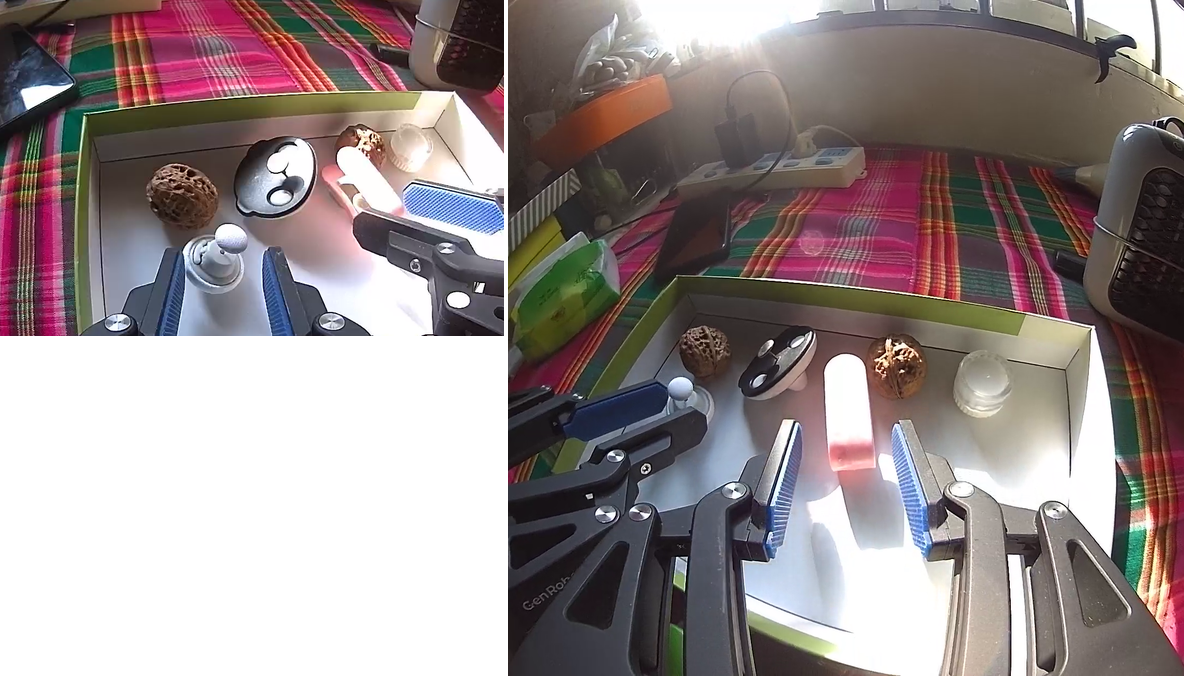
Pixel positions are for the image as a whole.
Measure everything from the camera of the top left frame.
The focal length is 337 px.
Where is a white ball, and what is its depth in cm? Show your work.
Position in the image: (231, 236)
Edges: (220, 226), (242, 251)
Size in pixels = sqrt((242 - 220)**2 + (251 - 226)**2) = 33 px
True size ~ 1.2 cm
Distance = focal length * true size / size in pixels = 337 * 1.2 / 33 = 12.3 cm
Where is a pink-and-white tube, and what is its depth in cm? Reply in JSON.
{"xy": [364, 177], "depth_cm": 15.2}
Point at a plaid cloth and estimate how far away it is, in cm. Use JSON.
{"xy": [222, 46], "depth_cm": 26.2}
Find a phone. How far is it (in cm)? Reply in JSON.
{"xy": [15, 76], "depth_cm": 20.9}
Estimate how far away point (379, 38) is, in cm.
32.0
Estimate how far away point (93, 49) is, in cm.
24.8
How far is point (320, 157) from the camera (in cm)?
18.9
